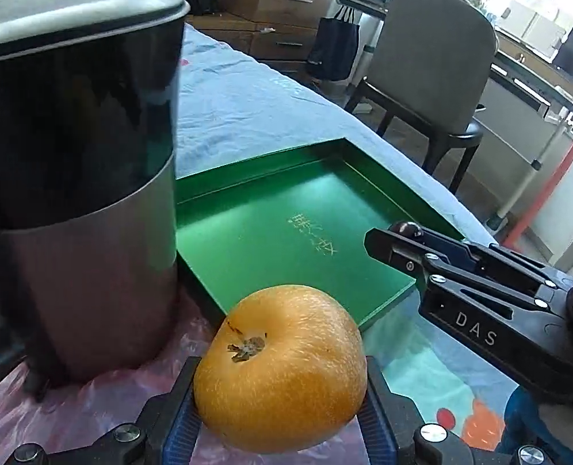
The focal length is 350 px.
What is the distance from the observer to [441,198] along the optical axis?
504mm

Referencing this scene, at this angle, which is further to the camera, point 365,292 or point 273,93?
point 273,93

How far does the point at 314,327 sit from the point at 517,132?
169.4cm

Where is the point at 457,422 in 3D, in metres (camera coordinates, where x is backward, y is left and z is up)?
(-0.255, -0.156, -0.165)

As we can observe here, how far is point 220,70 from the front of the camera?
0.68 metres

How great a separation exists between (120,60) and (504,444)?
0.840 feet

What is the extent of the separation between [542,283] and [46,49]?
0.25 metres

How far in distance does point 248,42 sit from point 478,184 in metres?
1.37

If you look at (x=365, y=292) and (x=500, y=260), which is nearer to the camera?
(x=500, y=260)

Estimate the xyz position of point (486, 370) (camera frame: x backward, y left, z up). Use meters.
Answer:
(-0.298, -0.207, -0.134)

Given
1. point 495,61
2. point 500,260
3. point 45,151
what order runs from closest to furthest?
point 45,151 < point 500,260 < point 495,61

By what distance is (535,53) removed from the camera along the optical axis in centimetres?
110.5

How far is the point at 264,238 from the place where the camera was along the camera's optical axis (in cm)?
35.4

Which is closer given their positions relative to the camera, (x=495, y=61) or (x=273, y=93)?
(x=273, y=93)

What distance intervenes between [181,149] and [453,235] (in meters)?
0.35

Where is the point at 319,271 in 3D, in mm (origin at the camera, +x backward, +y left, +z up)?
(-341, -32, -38)

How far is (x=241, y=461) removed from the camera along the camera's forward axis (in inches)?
7.58

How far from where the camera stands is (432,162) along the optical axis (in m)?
1.13

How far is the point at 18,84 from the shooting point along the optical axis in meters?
0.08

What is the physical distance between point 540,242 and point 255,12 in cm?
191.7

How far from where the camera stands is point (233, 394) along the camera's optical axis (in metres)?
0.08

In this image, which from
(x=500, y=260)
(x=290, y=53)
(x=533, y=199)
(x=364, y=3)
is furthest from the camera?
(x=290, y=53)

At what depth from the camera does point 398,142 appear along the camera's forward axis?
186.3 cm
